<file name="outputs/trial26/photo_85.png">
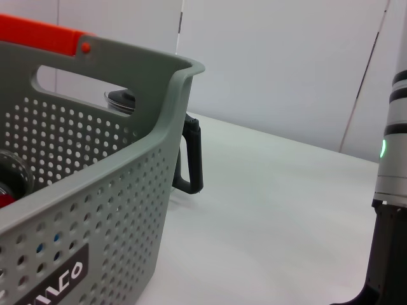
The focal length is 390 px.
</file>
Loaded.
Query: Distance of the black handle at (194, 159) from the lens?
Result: 456 millimetres.
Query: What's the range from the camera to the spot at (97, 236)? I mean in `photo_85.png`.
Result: 207 millimetres.
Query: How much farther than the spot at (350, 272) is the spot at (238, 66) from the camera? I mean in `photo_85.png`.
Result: 411 millimetres.
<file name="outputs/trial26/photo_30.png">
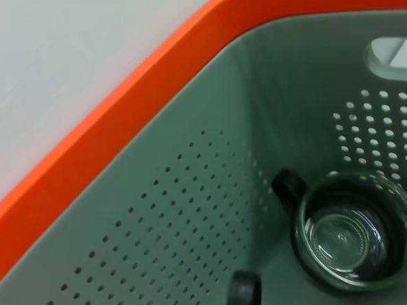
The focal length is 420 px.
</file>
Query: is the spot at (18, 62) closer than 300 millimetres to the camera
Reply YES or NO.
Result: YES.
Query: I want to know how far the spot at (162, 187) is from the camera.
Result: 234 millimetres.
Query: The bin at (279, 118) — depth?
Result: 273 millimetres.
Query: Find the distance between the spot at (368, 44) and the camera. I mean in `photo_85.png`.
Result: 733 millimetres.
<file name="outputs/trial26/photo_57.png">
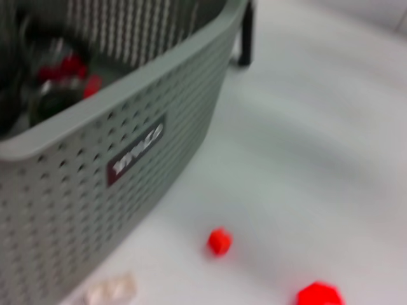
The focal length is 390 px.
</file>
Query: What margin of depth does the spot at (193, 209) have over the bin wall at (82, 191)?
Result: 143 millimetres.
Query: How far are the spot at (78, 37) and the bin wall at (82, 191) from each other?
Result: 275 millimetres.
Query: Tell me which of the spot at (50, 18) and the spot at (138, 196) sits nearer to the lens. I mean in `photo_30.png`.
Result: The spot at (50, 18).
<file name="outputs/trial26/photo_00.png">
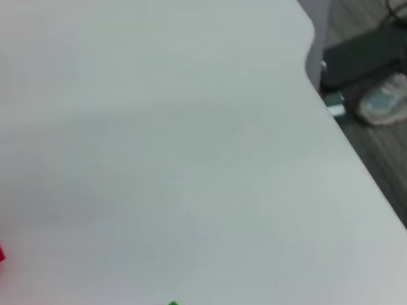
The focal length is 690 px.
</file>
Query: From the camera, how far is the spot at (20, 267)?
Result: 319 millimetres.
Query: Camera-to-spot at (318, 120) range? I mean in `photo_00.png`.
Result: 391 millimetres.
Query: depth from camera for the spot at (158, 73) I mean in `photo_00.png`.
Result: 430 millimetres.
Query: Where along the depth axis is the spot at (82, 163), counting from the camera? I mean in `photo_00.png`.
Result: 371 millimetres.
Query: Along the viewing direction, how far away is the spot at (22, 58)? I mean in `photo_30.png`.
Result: 184 millimetres.
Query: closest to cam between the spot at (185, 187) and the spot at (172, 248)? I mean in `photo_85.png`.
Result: The spot at (172, 248).
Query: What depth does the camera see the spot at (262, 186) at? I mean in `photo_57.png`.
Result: 375 millimetres.
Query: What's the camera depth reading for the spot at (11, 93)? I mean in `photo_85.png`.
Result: 379 millimetres.
